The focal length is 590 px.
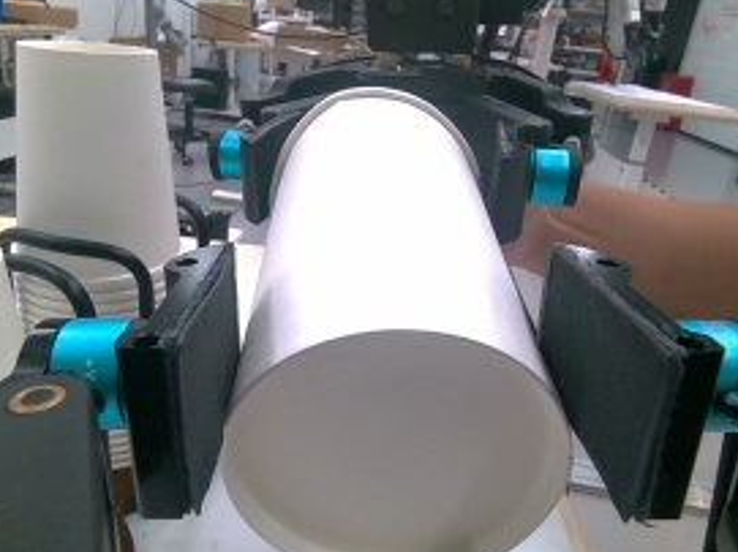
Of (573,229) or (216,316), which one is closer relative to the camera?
(216,316)

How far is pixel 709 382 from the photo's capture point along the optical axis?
7.4 cm

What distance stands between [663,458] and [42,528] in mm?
72

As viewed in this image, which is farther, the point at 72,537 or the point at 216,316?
the point at 216,316

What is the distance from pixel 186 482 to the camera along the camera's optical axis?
7.8 centimetres

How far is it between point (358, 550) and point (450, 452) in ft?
0.082

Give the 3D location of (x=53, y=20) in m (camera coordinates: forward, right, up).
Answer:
(2.255, -1.240, 1.006)

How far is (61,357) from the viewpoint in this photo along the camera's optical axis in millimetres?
80

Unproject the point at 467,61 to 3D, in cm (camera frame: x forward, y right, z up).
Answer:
(22.7, 3.7, 8.2)

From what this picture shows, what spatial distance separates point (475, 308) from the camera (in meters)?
0.089

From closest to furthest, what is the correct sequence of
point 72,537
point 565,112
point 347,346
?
point 72,537 → point 347,346 → point 565,112

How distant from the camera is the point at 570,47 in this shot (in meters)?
4.081

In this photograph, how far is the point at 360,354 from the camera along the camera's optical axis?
0.083m

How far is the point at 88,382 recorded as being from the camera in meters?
0.071

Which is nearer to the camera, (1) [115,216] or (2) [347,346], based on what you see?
(2) [347,346]

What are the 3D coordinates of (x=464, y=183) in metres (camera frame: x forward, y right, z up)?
(0.145, 0.023, 0.022)

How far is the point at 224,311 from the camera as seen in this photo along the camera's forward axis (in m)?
0.093

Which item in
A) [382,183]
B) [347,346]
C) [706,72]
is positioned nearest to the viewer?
[347,346]

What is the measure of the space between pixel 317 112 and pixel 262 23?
2692 mm

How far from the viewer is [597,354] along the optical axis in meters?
0.089

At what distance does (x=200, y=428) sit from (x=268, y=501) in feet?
0.070

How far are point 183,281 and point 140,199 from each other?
0.544 ft

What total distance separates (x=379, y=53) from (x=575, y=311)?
16.5 cm
